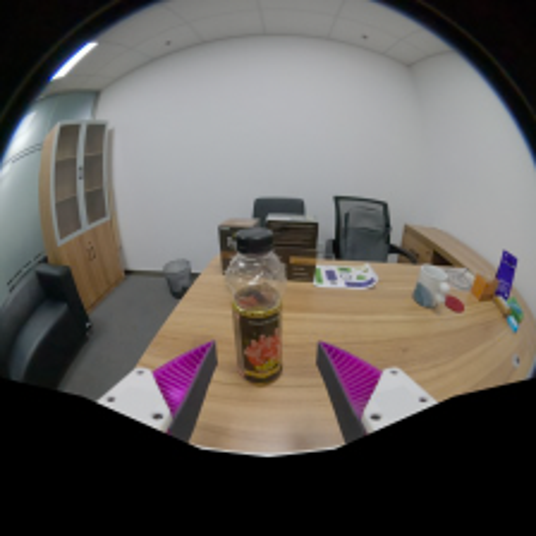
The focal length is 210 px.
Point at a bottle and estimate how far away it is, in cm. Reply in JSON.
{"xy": [254, 278], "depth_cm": 21.9}
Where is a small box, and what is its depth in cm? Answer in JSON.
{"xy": [228, 230], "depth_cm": 54.8}
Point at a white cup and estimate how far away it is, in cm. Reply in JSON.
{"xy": [431, 278], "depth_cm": 40.9}
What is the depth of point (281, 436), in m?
0.204
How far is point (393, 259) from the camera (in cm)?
175.3
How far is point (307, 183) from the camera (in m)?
1.617
